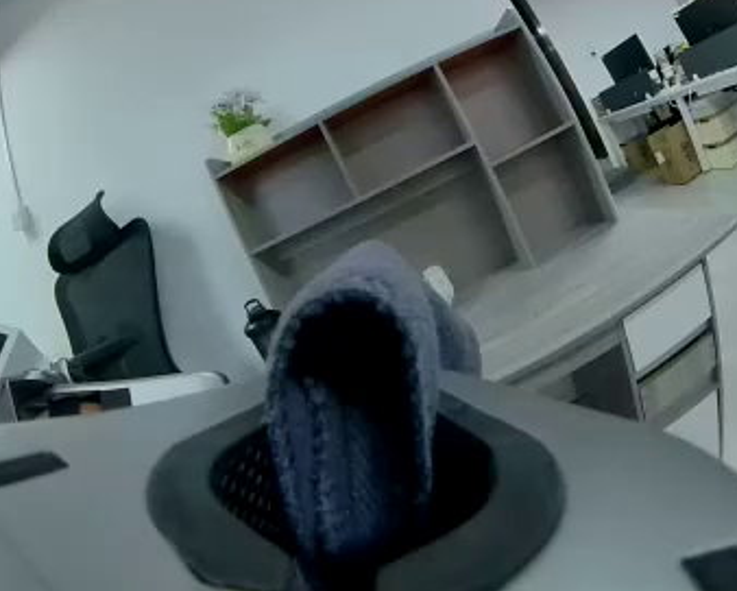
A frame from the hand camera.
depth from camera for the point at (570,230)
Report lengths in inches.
32.9 inches

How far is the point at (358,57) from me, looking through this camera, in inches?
28.9 inches

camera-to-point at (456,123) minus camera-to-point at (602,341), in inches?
9.3 inches

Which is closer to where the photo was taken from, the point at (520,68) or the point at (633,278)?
the point at (633,278)

